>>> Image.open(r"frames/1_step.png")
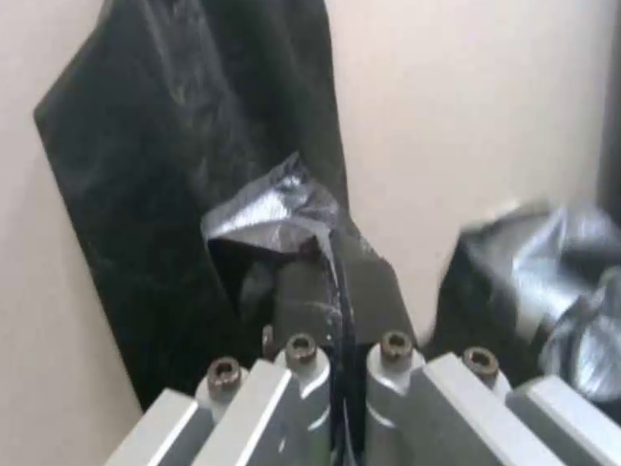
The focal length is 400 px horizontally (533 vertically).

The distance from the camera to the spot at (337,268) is 4.9 inches.
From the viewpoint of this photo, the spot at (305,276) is 4.9 inches away.
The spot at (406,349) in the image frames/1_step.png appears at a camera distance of 3.8 inches.
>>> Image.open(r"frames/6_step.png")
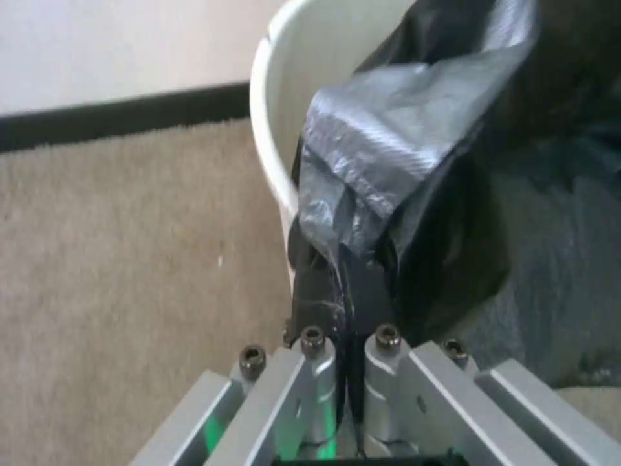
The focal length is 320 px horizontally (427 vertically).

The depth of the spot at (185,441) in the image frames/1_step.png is 3.2 inches.
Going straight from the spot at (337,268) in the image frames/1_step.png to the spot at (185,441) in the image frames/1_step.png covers 2.3 inches.
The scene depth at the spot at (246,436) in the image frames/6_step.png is 2.7 inches.
